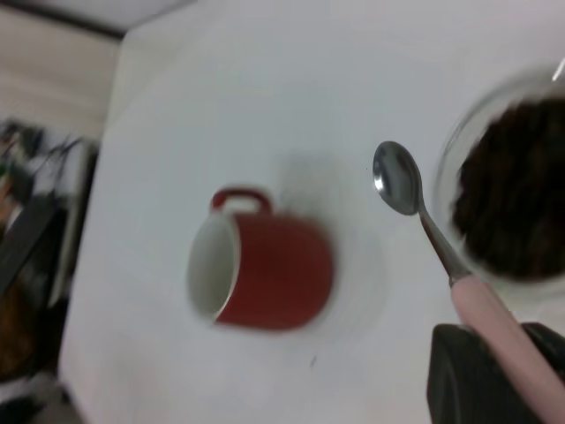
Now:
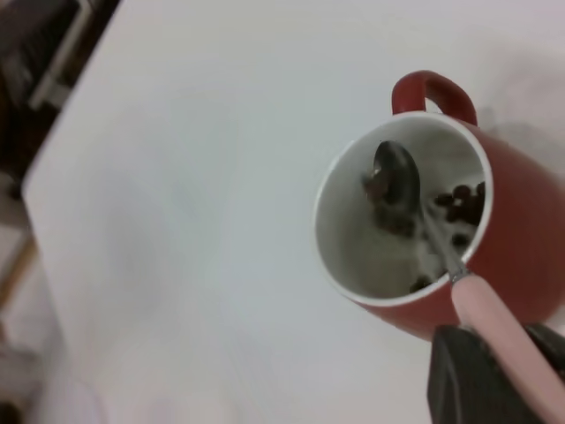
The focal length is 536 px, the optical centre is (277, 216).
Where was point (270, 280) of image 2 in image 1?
[217, 344]
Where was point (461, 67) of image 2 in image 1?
[266, 173]
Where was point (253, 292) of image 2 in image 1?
[210, 357]
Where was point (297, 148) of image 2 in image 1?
hidden
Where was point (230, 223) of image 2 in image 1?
[188, 319]
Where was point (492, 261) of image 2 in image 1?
[253, 268]
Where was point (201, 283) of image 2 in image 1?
[182, 368]
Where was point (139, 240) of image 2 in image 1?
[140, 361]
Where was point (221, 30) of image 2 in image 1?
[151, 197]
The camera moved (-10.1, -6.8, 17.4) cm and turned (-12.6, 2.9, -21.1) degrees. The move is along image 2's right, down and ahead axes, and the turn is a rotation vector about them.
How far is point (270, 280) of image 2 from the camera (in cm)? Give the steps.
Same point in image 1: (217, 344)
Lens distortion: small
Corrected for the turn = (217, 344) rotated by (12.6, -2.9, 21.1) degrees = (171, 192)
Parallax in x = 171 − 270 = -99 px
Pixels from centre = 171 − 277 = -106 px
Depth = (focal length × move right − pixels from centre × move ahead) / parallax = (536 × (-10.1) − (-106) × 17.4) / (-99) = (-5413.6 − (-1844.4)) / (-99) = -3569.2 / (-99) = 36.1 cm
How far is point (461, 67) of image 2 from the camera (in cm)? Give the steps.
Same point in image 1: (266, 173)
Lens distortion: small
Corrected for the turn = (266, 173) rotated by (12.6, -2.9, 21.1) degrees = (277, 47)
Parallax in x = 277 − 461 = -184 px
Pixels from centre = 277 − 277 = 0 px
Depth = (focal length × move right − pixels from centre × move ahead) / parallax = (536 × (-10.1) − 0 × 17.4) / (-184) = (-5413.6 − 0) / (-184) = -5413.6 / (-184) = 29.4 cm
